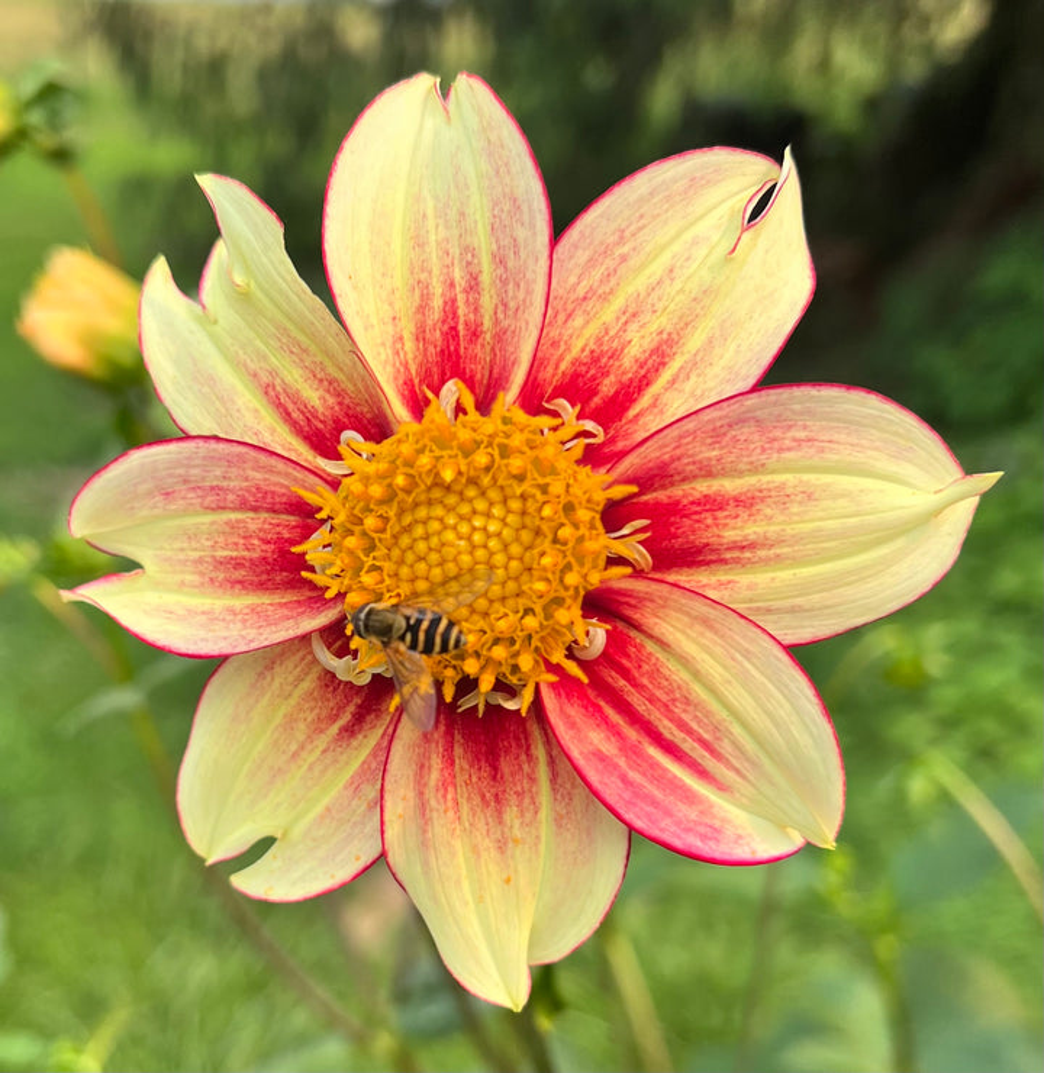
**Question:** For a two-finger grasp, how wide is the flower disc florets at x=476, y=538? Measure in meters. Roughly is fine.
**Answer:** 0.03 m, roughly.

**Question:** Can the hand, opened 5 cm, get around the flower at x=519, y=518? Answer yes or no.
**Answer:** no

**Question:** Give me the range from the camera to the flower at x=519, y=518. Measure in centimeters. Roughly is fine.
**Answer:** Roughly 16 cm from the viewpoint.

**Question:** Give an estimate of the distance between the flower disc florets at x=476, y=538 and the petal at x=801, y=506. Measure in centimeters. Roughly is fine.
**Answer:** Roughly 3 cm.

